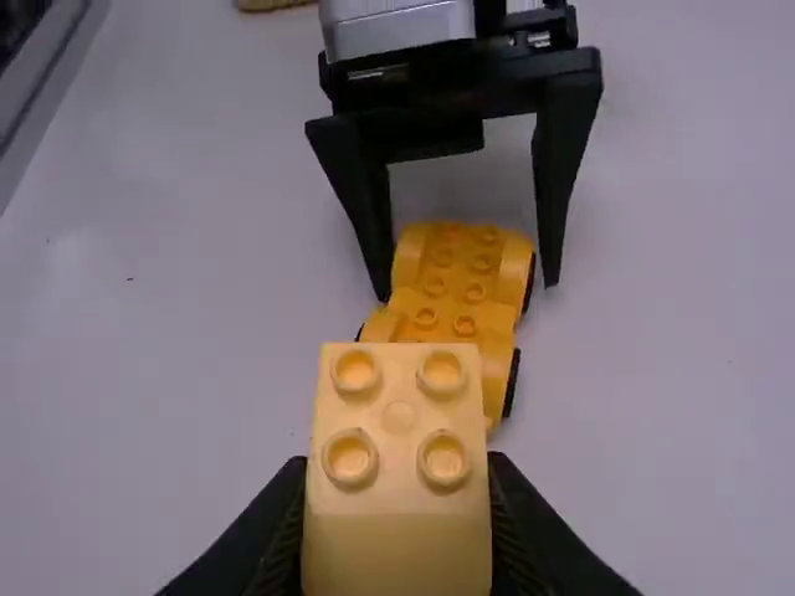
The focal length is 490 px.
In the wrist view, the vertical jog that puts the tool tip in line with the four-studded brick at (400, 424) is 11 millimeters up.
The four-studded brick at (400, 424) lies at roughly 93 millimeters from the camera.
